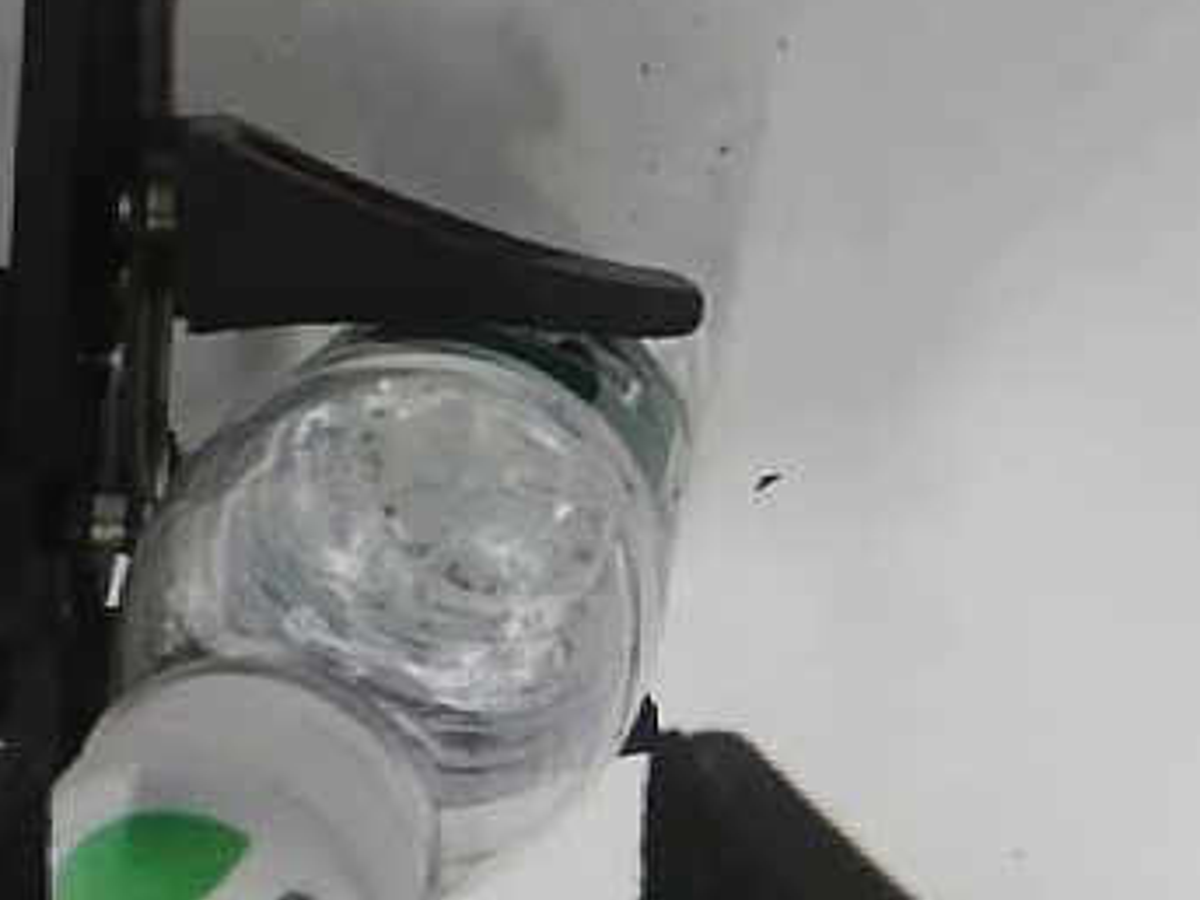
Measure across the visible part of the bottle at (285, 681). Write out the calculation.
Physical size ≈ 5.6 cm
Edge pixels: (122, 627), (587, 782)
Size in the image = √((587 − 122)² + (782 − 627)²) = 490 px
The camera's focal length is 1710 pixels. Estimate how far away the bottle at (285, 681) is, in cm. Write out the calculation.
Distance = focal length × physical size / size in the image = 1710 × 5.6 / 490 = 19.5 cm
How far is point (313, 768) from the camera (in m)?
0.13
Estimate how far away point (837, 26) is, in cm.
25.7
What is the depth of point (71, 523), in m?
0.21
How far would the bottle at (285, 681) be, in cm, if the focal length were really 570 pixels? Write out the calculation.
Distance = focal length × physical size / size in the image = 570 × 5.6 / 490 = 6.5 cm
